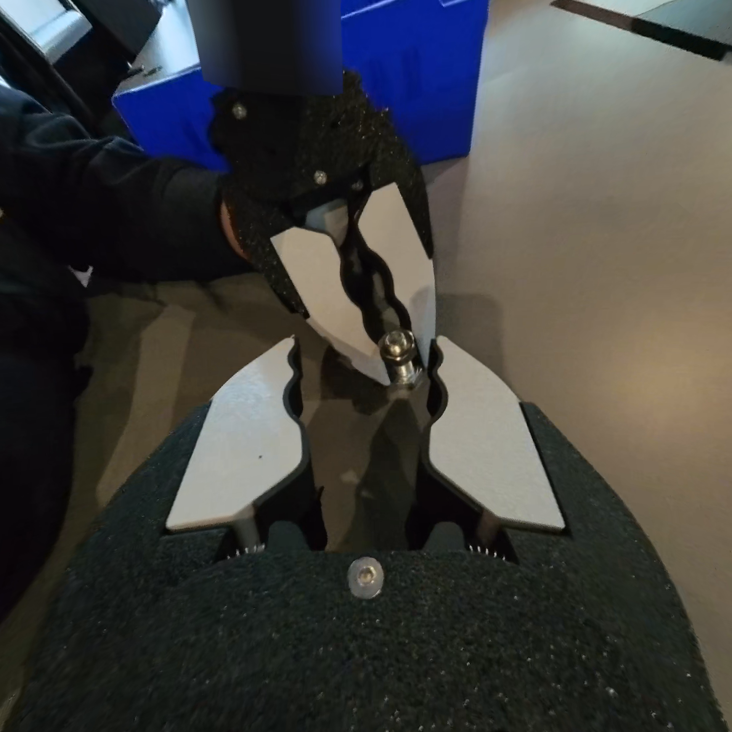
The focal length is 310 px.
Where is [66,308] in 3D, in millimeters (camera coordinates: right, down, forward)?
(-227, -44, 233)

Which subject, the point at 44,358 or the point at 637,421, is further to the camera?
the point at 44,358

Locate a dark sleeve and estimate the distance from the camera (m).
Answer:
[99, 206], 0.242 m

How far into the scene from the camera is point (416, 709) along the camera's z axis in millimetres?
37

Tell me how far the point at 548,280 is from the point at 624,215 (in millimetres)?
68

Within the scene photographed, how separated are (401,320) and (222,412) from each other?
10.6 centimetres

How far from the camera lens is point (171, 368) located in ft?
0.73

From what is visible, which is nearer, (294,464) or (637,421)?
(294,464)

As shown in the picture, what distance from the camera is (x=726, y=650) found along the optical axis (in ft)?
0.32

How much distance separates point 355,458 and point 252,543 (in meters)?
0.10

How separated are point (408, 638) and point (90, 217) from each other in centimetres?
34.7

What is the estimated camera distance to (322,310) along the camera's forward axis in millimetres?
149

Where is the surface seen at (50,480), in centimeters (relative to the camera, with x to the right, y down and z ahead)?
(-18.2, 6.7, 17.8)

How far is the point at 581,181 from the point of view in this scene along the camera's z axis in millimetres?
212

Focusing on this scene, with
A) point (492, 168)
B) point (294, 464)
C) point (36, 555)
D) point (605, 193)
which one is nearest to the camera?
point (294, 464)

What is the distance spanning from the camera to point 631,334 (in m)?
0.15

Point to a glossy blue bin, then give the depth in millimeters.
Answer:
(416, 79), 207 millimeters

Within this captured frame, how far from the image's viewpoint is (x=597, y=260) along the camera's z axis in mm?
178

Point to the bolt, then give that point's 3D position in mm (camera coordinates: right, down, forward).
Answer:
[398,356], at (15, -4, 141)

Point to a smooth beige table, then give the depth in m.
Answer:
[594,277], 0.174 m

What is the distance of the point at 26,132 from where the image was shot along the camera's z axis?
243 mm
